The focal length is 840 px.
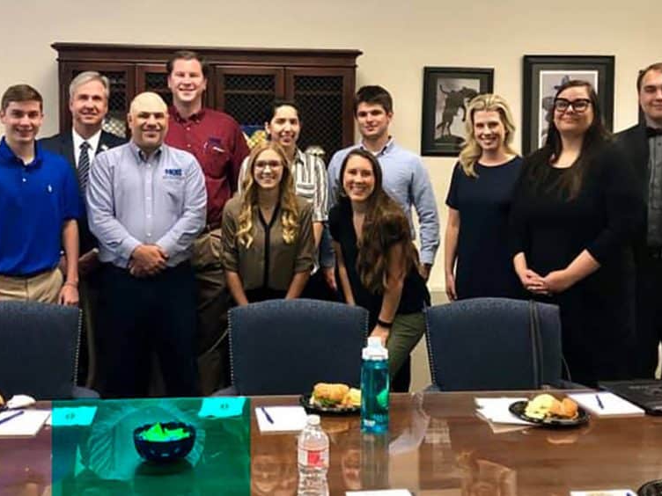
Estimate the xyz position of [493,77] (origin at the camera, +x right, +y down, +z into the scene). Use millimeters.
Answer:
(1030, -1081, 5384)

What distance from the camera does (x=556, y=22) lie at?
543 cm

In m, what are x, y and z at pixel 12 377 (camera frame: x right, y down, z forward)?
(-0.95, 0.39, 2.49)

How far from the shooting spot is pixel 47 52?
4.92 m

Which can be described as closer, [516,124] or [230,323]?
[230,323]

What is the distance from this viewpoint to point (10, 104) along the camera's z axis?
9.99 feet

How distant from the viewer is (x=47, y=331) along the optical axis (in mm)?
2518

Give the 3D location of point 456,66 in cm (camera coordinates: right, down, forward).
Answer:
(79, -114, 533)

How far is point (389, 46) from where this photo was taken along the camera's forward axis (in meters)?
5.26

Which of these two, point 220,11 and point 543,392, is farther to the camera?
point 220,11

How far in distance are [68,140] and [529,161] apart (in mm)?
1920

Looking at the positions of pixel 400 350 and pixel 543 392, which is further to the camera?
pixel 400 350

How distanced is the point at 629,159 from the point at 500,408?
1.61 meters

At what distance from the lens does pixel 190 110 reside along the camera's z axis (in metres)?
3.78

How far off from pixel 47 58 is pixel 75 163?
1.68 m

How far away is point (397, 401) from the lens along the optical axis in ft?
7.13

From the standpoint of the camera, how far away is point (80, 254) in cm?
356

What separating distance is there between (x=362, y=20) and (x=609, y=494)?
416 cm

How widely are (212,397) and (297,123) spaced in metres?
1.90

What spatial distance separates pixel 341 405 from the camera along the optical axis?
2037 mm

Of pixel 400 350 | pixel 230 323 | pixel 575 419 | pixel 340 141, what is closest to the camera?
pixel 575 419

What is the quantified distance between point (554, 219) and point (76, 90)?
199 cm

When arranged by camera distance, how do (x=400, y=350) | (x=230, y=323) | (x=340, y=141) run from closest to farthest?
(x=230, y=323)
(x=400, y=350)
(x=340, y=141)
